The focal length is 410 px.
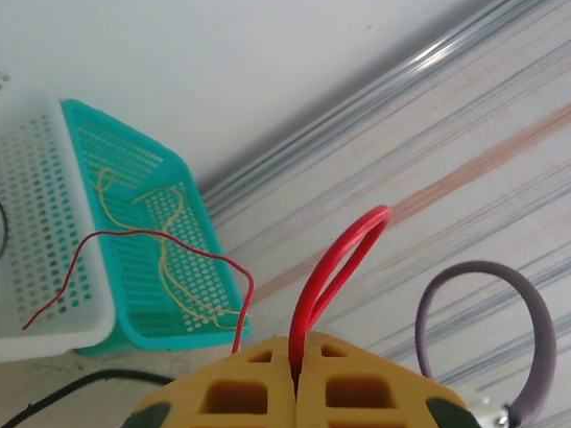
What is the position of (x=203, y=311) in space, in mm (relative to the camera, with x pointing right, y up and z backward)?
(-128, -152, -639)

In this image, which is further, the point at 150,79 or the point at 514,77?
the point at 514,77

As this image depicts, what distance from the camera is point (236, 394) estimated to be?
73mm

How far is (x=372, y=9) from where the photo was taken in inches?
29.64

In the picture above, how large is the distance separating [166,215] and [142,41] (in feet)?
0.94

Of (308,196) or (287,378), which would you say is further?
(308,196)

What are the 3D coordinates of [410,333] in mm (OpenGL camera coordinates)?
(227, -216, -737)

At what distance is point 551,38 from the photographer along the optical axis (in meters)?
0.75

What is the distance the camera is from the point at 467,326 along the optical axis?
70.3 centimetres

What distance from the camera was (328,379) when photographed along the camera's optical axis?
71 millimetres

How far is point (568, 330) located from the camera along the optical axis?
2.107 feet

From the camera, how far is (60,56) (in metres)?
0.60

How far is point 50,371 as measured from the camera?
429 mm

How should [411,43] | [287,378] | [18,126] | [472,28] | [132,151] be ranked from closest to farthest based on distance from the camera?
[287,378] < [18,126] < [132,151] < [472,28] < [411,43]

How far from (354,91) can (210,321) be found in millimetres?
585

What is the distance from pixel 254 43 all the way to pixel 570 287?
2.208 ft

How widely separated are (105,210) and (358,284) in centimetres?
47.4

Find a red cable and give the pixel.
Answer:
(330, 269)
